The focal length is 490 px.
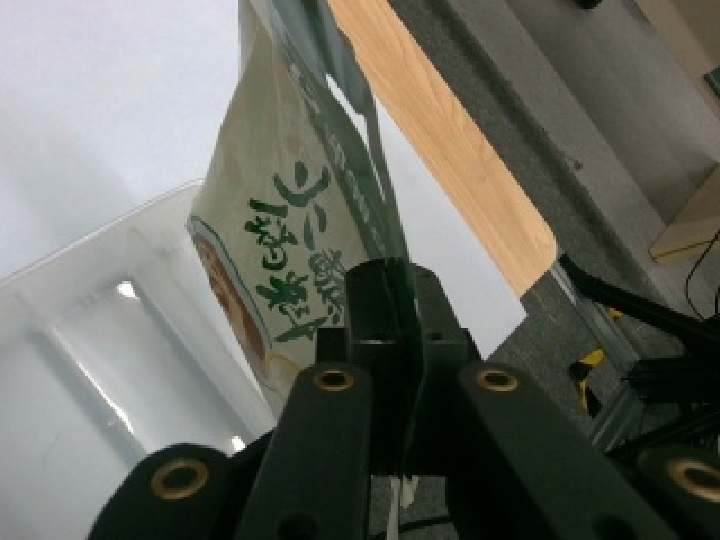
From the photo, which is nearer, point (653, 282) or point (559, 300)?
point (559, 300)

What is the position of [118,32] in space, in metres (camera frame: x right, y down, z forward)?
(-0.148, -0.145, 0.292)

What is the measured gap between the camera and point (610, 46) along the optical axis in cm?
157.3

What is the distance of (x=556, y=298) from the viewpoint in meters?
1.247

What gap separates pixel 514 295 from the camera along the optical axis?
14.48 inches

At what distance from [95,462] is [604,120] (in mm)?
1591

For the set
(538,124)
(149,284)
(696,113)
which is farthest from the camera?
(696,113)

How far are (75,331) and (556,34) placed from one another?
5.305 ft

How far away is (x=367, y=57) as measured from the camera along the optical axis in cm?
39.0

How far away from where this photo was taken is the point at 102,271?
0.254 metres

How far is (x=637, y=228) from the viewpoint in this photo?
140.0 cm

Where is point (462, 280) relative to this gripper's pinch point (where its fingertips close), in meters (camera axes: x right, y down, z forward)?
(0.067, 0.001, 0.238)

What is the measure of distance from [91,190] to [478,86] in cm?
121.4

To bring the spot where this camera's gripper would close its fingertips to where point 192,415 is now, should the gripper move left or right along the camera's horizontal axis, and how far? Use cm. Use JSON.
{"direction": "left", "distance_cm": 9.4}

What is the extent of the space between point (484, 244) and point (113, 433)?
0.287 m

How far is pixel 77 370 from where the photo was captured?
23.8cm

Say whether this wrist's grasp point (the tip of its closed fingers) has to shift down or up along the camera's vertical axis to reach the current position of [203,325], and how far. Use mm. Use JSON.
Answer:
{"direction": "down", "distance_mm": 24}

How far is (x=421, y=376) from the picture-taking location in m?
0.078

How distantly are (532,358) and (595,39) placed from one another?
1063mm

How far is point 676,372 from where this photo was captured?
1.153 m

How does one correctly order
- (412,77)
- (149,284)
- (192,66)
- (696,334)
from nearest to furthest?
(149,284) < (192,66) < (412,77) < (696,334)

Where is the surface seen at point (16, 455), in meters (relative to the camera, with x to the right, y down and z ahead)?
(-0.159, 0.086, 0.220)

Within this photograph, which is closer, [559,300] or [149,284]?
[149,284]

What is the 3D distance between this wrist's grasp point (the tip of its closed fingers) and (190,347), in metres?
0.183

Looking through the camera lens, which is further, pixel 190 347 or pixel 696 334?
pixel 696 334

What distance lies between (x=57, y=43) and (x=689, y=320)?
1220 millimetres

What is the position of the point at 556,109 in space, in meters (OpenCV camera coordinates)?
(0.556, -0.455, 1.394)
